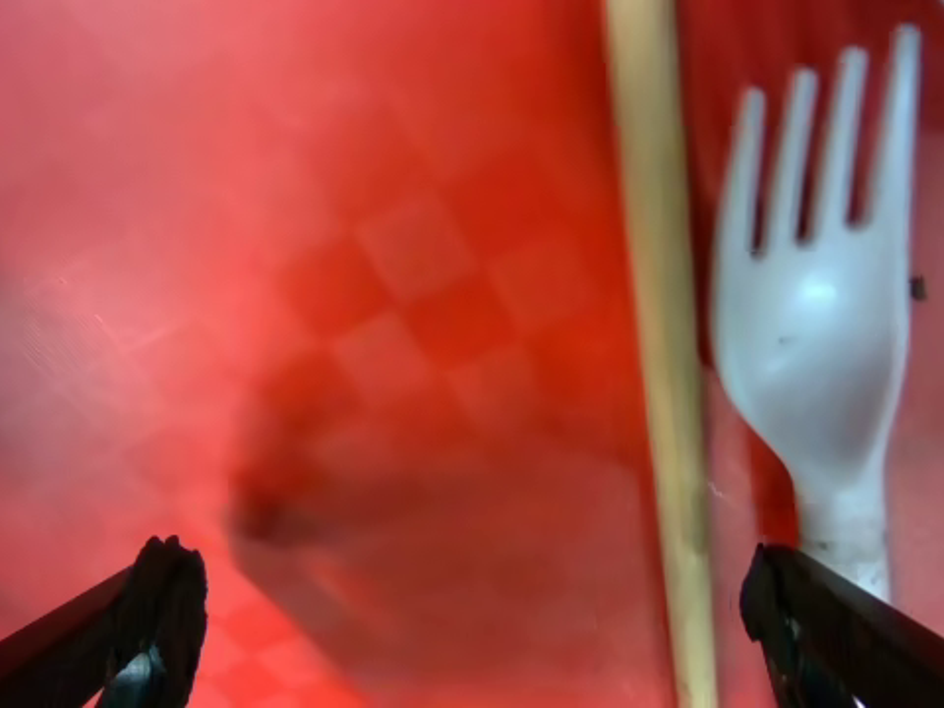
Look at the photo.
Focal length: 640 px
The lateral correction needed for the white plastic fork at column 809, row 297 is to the right.
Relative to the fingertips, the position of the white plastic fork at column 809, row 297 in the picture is higher.
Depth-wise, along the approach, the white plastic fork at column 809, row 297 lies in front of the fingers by 0.7 cm.
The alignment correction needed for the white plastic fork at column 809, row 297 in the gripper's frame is 4.4 cm right and 4.2 cm up.
